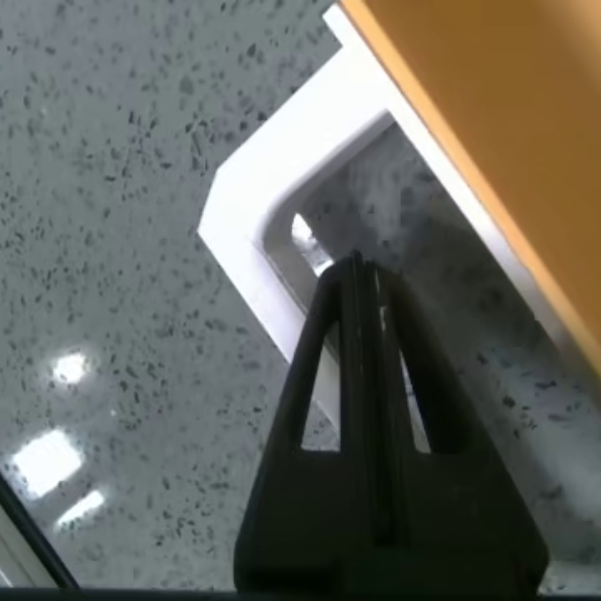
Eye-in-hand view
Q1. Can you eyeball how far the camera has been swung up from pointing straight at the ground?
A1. 27°

